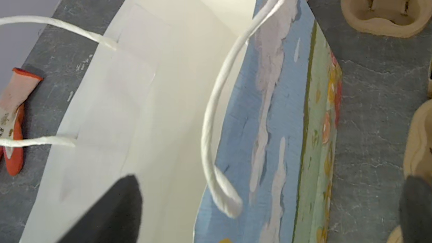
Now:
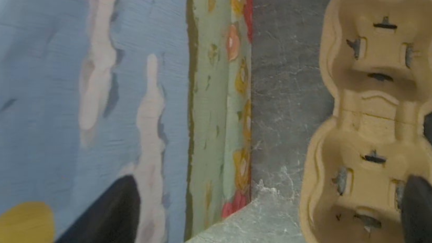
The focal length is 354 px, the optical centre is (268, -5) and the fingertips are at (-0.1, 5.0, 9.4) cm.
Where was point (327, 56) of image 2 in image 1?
[412, 160]
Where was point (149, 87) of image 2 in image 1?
[279, 164]
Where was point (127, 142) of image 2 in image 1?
[267, 206]
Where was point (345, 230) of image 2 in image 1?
out of view
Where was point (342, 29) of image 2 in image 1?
[427, 137]
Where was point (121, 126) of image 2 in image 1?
[265, 192]
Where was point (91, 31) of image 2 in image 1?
[259, 119]
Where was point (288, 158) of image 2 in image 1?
out of view
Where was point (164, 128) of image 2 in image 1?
[283, 198]
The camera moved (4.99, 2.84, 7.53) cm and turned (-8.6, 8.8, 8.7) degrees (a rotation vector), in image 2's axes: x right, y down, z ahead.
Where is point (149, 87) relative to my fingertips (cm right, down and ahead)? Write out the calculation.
Match in image 1: (279, 164)
Lens distortion: small
Without the rotation = (279, 164) rotated by (8.6, -8.8, -8.7) degrees = (246, 104)
Parallax in x = 246 − 149 = 97 px
Pixels from centre = 246 − 268 = -22 px
Depth = (focal length × move right − pixels from centre × move ahead) / parallax = (354 × 4.99 − (-22) × 7.53) / 97 = (1766.46 − (-165.66)) / 97 = 1932.12 / 97 = 19.9 cm
Right of the camera ≈ -6.7 cm
Down from the camera ≈ 4.9 cm
From the fingertips = (right, down, depth) − fingertips = (-6.7, 4.9, 19.9) − (-0.1, 5.0, 9.4) = (-6.6, -0.1, 10.5) cm
Would closing now pinch that exact spot? no
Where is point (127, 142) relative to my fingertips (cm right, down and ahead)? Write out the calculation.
Match in image 1: (267, 206)
Lens distortion: small
Without the rotation = (267, 206) rotated by (8.6, -8.8, -8.7) degrees = (240, 142)
Parallax in x = 240 − 127 = 113 px
Pixels from centre = 240 − 268 = -28 px
Depth = (focal length × move right − pixels from centre × move ahead) / parallax = (354 × 4.99 − (-28) × 7.53) / 113 = (1766.46 − (-210.84)) / 113 = 1977.3 / 113 = 17.5 cm
Right of the camera ≈ -7.0 cm
Down from the camera ≈ 6.8 cm
From the fingertips = (right, down, depth) − fingertips = (-7.0, 6.8, 17.5) − (-0.1, 5.0, 9.4) = (-6.9, 1.8, 8.1) cm
Would closing now pinch that exact spot? no
